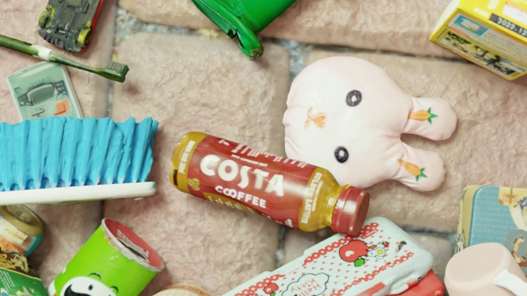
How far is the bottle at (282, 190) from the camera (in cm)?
62.7
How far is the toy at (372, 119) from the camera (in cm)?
65.2
